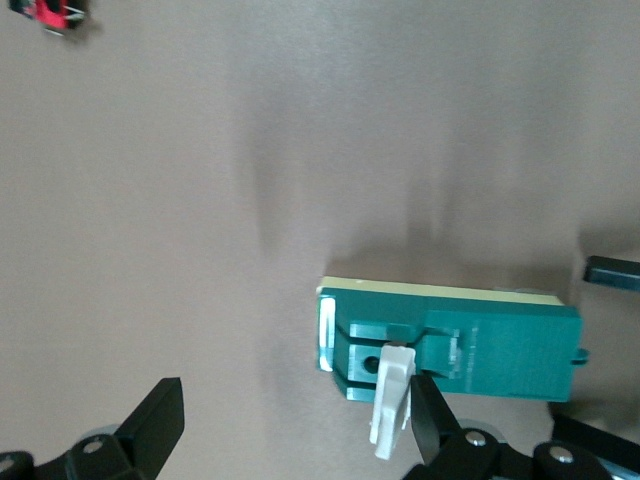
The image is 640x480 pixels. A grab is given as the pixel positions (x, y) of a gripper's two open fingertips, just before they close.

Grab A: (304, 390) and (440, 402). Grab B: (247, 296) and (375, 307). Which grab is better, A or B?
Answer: A

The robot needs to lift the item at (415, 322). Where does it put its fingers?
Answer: [[400, 443], [411, 273]]

